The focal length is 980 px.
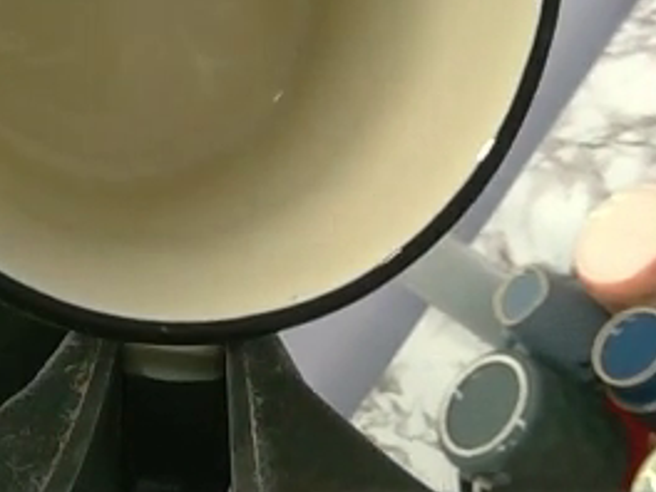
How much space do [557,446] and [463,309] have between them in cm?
13.2

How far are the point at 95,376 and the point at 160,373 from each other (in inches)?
0.75

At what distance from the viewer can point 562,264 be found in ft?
2.608

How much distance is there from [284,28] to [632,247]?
499mm

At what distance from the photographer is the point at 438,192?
0.403ft

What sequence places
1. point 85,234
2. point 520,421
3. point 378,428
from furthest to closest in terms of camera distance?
point 378,428 → point 520,421 → point 85,234

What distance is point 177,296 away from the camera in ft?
0.400

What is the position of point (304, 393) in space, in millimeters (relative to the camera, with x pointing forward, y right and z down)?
(105, -3, 16)

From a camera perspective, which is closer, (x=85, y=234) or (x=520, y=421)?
(x=85, y=234)

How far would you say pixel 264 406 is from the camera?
0.337 feet

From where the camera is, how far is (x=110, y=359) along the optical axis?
0.120 meters

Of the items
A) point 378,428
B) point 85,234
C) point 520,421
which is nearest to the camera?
point 85,234

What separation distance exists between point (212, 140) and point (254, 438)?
71mm

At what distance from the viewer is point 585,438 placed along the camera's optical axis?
24.56 inches

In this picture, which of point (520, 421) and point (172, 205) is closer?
point (172, 205)

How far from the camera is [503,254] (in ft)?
2.818

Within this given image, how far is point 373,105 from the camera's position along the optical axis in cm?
13.6

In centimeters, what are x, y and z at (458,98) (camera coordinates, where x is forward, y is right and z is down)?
(12.7, 1.6, -1.9)

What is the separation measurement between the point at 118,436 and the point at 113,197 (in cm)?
3.9

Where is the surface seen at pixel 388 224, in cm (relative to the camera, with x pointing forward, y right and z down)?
(12.3, 0.7, -0.3)

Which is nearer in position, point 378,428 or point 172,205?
point 172,205

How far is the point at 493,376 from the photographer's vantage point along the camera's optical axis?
642 mm
